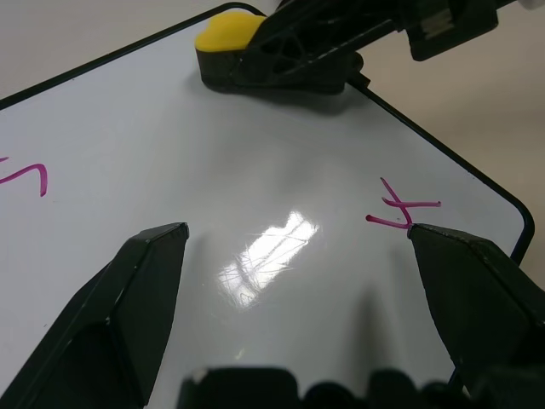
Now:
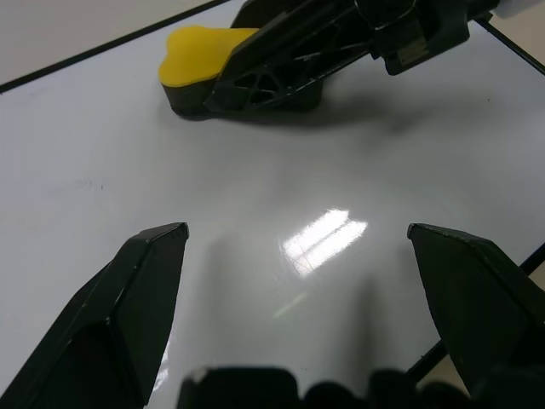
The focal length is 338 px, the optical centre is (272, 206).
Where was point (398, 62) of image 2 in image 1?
moved
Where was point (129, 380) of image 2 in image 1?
on the gripper
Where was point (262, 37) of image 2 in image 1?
moved
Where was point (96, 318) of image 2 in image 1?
on the gripper
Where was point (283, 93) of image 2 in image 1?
moved
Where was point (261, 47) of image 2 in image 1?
moved
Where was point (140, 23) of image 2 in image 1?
out of view
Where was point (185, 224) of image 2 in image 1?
on the gripper
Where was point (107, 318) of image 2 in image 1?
on the gripper
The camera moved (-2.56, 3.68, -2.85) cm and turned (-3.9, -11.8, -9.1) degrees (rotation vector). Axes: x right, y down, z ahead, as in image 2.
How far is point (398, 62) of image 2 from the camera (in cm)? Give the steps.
In image 1: it moved, so can't triangulate
Depth by eye: about 11.9 cm
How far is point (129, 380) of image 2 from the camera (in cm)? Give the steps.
In image 1: it moves with the camera, so can't triangulate
Depth by eye: about 6.5 cm
